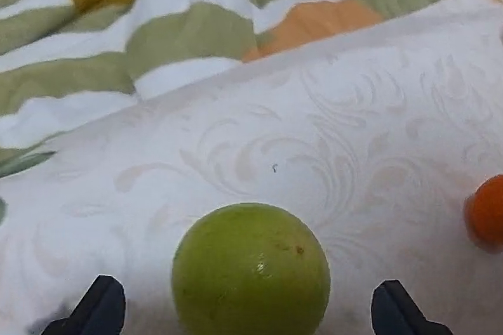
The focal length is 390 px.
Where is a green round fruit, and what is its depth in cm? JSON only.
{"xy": [251, 281], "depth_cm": 10.5}
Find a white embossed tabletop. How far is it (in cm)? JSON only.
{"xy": [317, 122], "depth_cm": 19.5}
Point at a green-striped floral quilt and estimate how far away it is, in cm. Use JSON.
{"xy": [12, 2], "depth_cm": 42.7}
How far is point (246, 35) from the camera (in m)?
0.416
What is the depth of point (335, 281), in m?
0.158
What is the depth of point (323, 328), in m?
0.148
